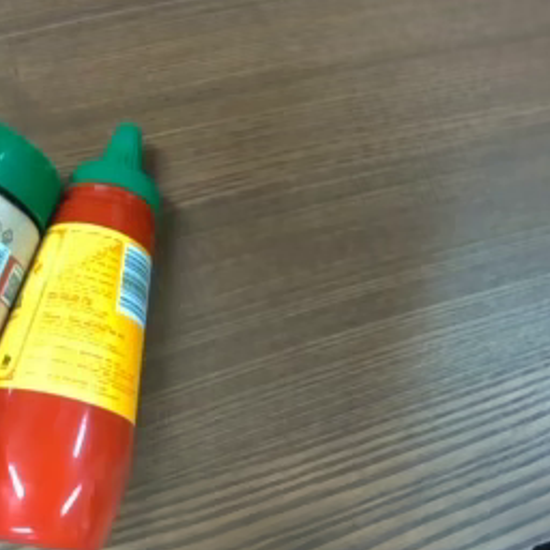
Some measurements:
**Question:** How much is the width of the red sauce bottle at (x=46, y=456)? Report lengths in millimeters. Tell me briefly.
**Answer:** Measured across, the red sauce bottle at (x=46, y=456) comes to 49mm.

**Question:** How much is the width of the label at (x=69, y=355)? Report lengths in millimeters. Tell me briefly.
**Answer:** Measured across, the label at (x=69, y=355) comes to 47mm.

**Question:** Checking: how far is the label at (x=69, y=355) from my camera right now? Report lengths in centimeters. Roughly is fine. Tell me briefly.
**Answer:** The depth of the label at (x=69, y=355) is 25cm.

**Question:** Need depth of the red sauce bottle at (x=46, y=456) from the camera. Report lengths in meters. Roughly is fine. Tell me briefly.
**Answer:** From the lens, the red sauce bottle at (x=46, y=456) is about 0.24m away.

